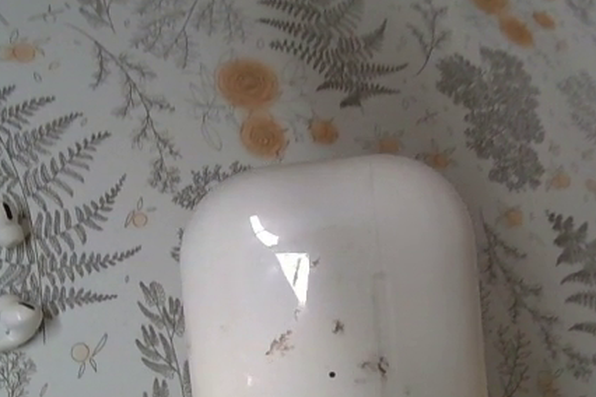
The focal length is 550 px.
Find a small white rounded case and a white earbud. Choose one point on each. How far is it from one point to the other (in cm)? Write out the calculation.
Small white rounded case: pixel (333, 304), depth: about 7.3 cm
White earbud: pixel (21, 319), depth: about 24.0 cm
Difference in the image plane: about 14.2 cm
Depth difference = 24.0 - 7.3 = 16.7 cm
Distance = sqrt(difference in the image plane^2 + depth difference^2) = sqrt(14.2^2 + 16.7^2) = 21.9 cm
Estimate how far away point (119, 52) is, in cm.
33.1
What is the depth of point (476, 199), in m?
0.36
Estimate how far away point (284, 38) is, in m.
0.38
